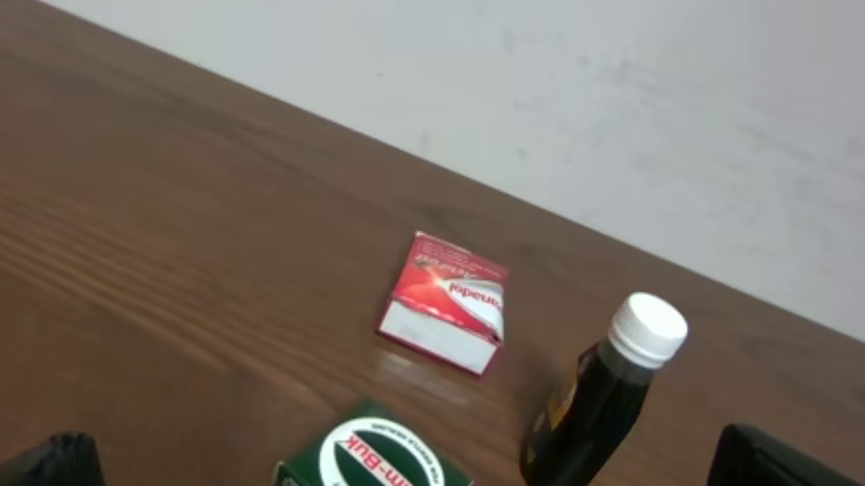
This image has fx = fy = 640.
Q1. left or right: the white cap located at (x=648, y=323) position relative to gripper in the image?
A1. Right.

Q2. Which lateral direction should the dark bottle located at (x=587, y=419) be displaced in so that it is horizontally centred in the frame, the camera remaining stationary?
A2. Left.

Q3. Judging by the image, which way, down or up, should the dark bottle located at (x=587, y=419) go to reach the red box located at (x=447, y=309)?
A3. Up.

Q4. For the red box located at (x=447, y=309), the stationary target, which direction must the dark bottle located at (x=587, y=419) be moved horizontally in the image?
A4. Left.

